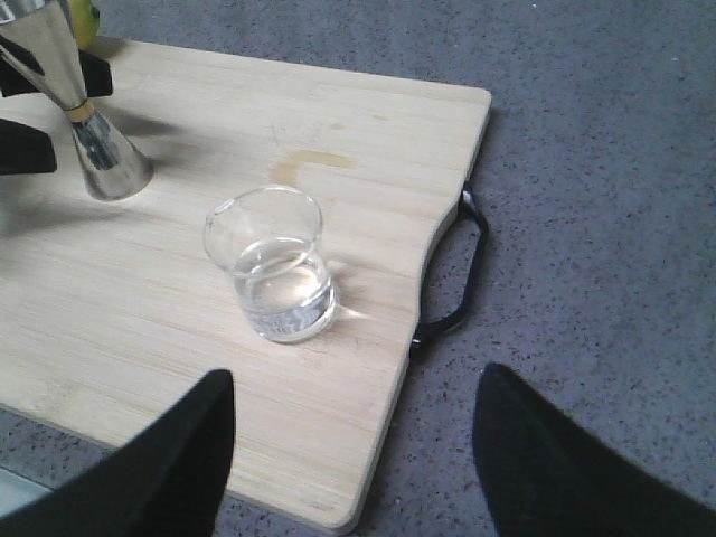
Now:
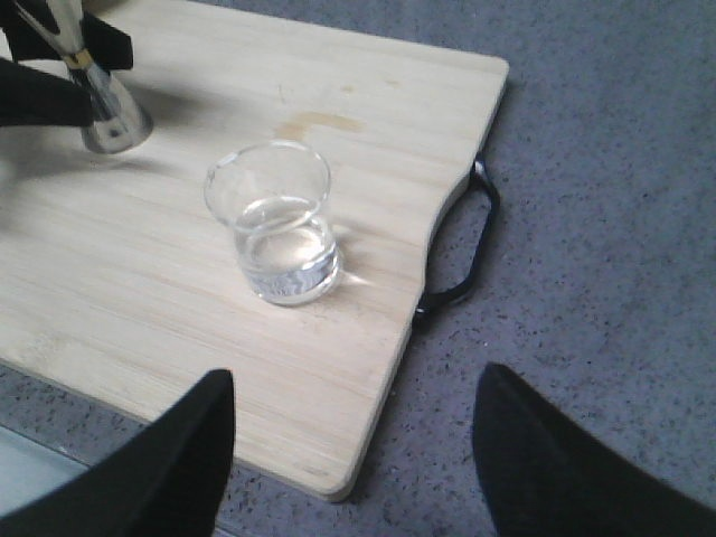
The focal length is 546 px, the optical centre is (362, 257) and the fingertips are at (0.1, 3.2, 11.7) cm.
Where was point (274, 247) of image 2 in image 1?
[272, 287]
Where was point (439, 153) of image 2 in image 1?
[428, 185]
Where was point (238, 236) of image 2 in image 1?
[237, 280]
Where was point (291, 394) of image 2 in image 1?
[295, 430]
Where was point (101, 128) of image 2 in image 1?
[103, 176]
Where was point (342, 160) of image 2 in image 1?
[335, 196]
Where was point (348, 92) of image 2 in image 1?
[338, 129]
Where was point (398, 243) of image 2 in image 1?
[392, 275]
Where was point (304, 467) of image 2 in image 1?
[310, 502]
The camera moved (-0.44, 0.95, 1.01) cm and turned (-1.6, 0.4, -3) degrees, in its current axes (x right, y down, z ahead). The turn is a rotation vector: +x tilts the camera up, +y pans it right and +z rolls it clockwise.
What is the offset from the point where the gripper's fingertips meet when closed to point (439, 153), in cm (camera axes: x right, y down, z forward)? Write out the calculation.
Same point in image 1: (428, 185)
Lens distortion: small
With the camera's turn undone = (428, 185) rotated by (1.6, -0.4, 3) degrees = (428, 173)
Disparity in y = 173 - 153 = 20 px
Pixels from centre = 173 - 257 = -84 px
Depth = (focal length * move down - pixels from centre * move ahead) / disparity = (546 * 0.95 - (-84) * 1.01) / 20 = (518.7 - (-84.84)) / 20 = 603.54 / 20 = 30.2 cm
Right of the camera = (x - centre x) * depth / focal length = (439 - 362) * 30.2 / 546 = 4.3 cm
Down from the camera = (y - centre y) * depth / focal length = (153 - 257) * 30.2 / 546 = -5.8 cm
From the fingertips = (right, down, depth) - fingertips = (4.3, -5.8, 30.2) - (0.1, 3.2, 11.7) = (4.2, -9.0, 18.5) cm
Would closing now pinch that exact spot? no
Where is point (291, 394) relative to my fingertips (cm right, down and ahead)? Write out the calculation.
Same point in image 1: (295, 430)
Lens distortion: small
With the camera's turn undone = (295, 430) rotated by (1.6, -0.4, 3) degrees = (283, 410)
Disparity in y = 410 - 394 = 16 px
Pixels from centre = 410 - 257 = 153 px
Depth = (focal length * move down - pixels from centre * move ahead) / disparity = (546 * 0.95 - 153 * 1.01) / 16 = (518.7 - 154.53) / 16 = 364.17 / 16 = 22.8 cm
Right of the camera = (x - centre x) * depth / focal length = (291 - 362) * 22.8 / 546 = -3.0 cm
Down from the camera = (y - centre y) * depth / focal length = (394 - 257) * 22.8 / 546 = 5.7 cm
From the fingertips = (right, down, depth) - fingertips = (-3.0, 5.7, 22.8) - (0.1, 3.2, 11.7) = (-3.1, 2.5, 11.1) cm
Would closing now pinch that exact spot? no
